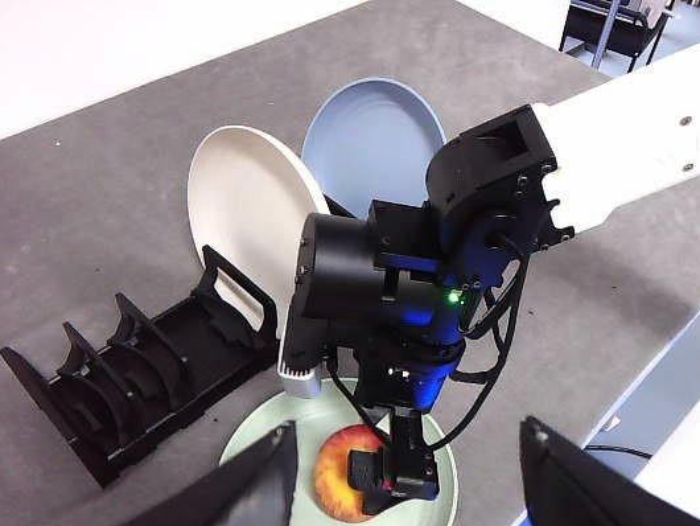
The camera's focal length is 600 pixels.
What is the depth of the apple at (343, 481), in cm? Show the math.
Actual size ≈ 7.4 cm
Opposite edges: (339, 520), (350, 426)
Size in pixels = √((350 - 339)² + (520 - 426)²) = 95 px
Distance = focal length × actual size / size in pixels = 600 × 7.4 / 95 = 46.7 cm
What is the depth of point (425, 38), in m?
1.024
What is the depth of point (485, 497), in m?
0.530
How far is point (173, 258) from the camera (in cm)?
67.5
